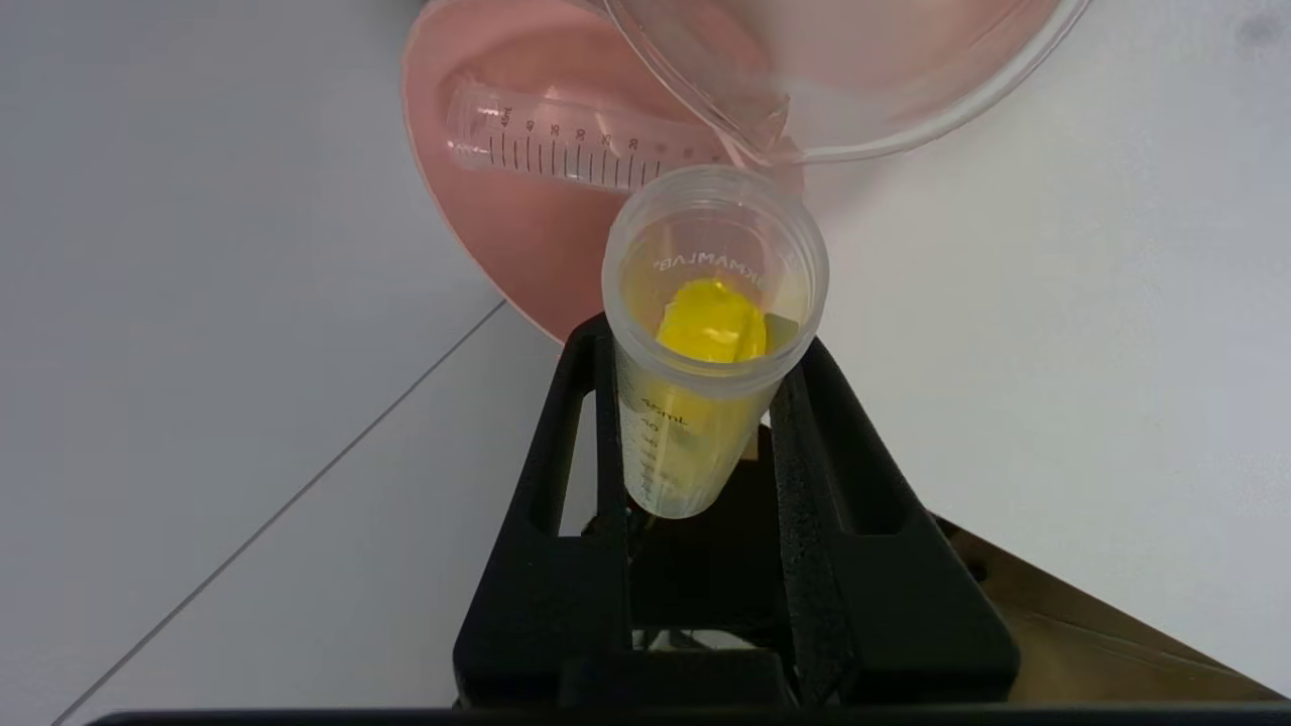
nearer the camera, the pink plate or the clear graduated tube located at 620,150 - The clear graduated tube.
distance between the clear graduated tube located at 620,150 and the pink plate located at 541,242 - 0.072 metres.
